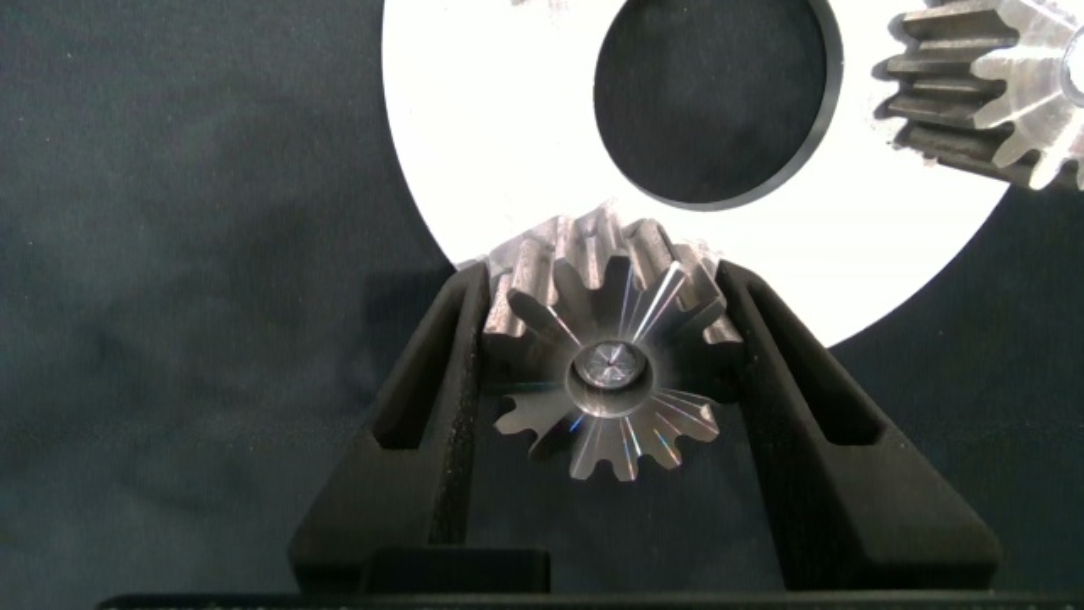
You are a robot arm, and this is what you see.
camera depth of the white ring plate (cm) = 11.6
